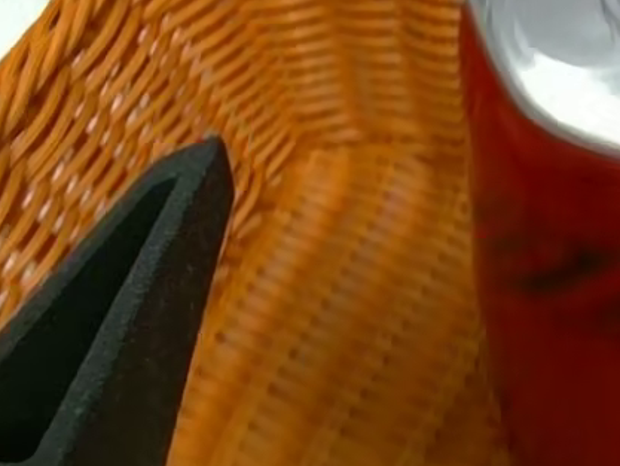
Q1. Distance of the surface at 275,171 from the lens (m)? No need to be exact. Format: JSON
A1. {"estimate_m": 0.31}

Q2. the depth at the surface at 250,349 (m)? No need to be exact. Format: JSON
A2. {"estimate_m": 0.29}

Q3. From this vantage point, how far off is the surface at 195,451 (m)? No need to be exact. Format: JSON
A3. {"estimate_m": 0.27}

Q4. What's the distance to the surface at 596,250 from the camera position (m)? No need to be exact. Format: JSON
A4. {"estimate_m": 0.15}

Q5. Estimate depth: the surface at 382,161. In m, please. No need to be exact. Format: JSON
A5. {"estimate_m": 0.31}

